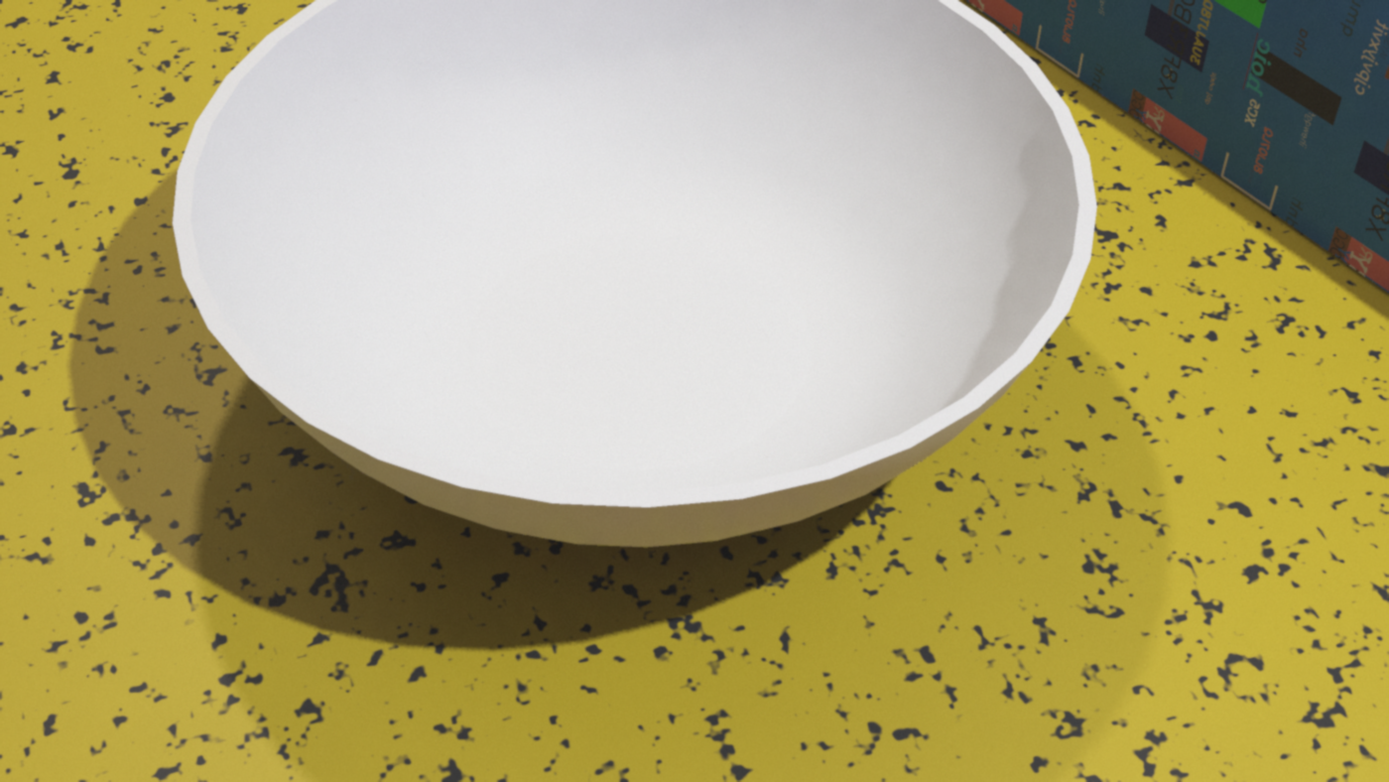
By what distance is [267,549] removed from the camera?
34.2cm

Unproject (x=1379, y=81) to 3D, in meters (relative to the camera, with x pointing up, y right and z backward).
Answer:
(0.059, 0.132, -0.370)

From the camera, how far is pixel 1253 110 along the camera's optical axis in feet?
1.313

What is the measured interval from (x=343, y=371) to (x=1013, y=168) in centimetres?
13.1

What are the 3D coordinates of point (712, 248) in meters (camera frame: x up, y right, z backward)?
(0.029, 0.004, -0.394)

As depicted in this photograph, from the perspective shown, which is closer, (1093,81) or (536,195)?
(536,195)

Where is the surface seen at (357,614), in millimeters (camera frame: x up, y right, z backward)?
(-39, -58, -332)

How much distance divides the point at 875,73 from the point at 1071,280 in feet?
0.286

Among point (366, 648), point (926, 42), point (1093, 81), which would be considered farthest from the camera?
point (1093, 81)

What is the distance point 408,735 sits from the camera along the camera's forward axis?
12.38 inches

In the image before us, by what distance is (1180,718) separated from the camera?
0.318 meters

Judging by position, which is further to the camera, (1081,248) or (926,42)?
(926,42)

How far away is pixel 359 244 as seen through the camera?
376mm

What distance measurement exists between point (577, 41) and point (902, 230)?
8.1 cm

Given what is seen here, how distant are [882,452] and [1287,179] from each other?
0.153m

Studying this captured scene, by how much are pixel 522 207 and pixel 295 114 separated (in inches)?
2.04

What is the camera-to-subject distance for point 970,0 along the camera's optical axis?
46.1cm

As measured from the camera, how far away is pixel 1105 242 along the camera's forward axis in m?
0.402

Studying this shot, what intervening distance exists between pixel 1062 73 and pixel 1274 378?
0.103m

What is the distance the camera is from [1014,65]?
1.198ft

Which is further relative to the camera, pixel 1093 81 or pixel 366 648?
pixel 1093 81

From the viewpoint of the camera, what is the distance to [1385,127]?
14.70 inches

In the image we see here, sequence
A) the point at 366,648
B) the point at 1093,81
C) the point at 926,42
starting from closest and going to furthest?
the point at 366,648 < the point at 926,42 < the point at 1093,81
